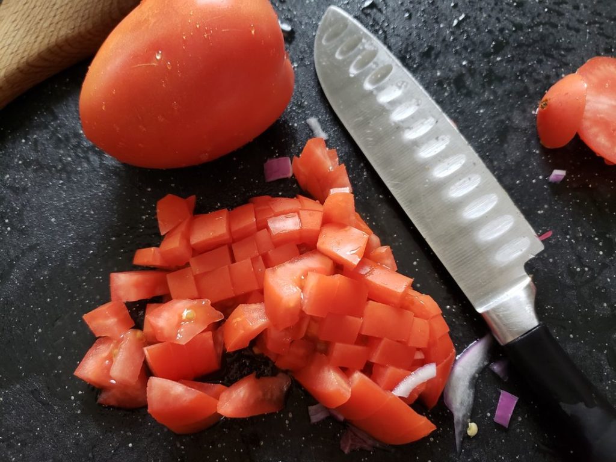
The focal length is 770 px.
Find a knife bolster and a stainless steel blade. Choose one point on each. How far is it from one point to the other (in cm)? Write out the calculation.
Knife bolster: at (512, 311), depth ≈ 26.6 cm
Stainless steel blade: at (430, 174), depth ≈ 27.8 cm
Offset across the image ≈ 5.6 cm
Depth offset = 27.8 - 26.6 = 1.2 cm
Straight-line distance = √(offset across the image² + depth offset²) = √(5.6² + 1.2²) = 5.7 cm
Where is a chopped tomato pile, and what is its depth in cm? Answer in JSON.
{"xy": [272, 311], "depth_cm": 25.0}
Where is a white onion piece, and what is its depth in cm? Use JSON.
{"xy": [465, 384], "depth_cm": 27.5}
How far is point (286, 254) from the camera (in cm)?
26.4
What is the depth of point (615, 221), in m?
0.289
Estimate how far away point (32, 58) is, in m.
0.279
